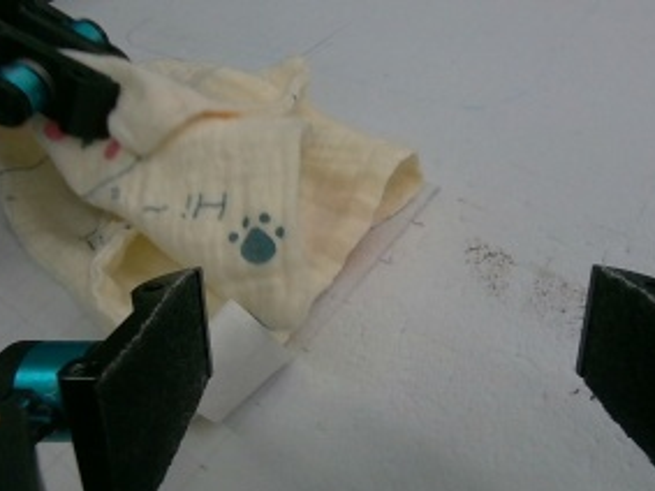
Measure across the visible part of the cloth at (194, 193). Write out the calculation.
True size ~ 17.4 cm
Endpoints: (1, 187), (408, 200)
Size in pixels = sqrt((408 - 1)**2 + (200 - 187)**2) = 407 px
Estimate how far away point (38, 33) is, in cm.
16.8
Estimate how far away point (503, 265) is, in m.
0.185
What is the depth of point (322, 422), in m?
0.152
